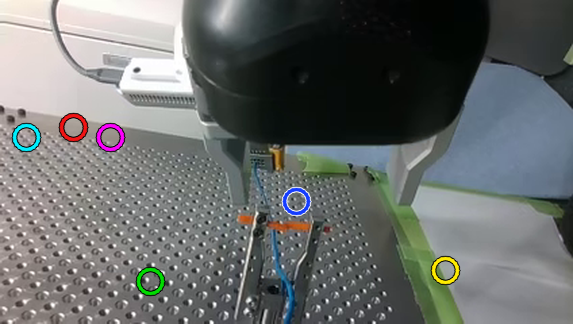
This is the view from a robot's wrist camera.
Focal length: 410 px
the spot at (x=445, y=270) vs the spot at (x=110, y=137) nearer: The spot at (x=445, y=270).
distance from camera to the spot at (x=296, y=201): 21 inches.
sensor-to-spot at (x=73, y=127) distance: 23 inches.
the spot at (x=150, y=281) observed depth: 14 inches.
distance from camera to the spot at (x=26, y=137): 21 inches.
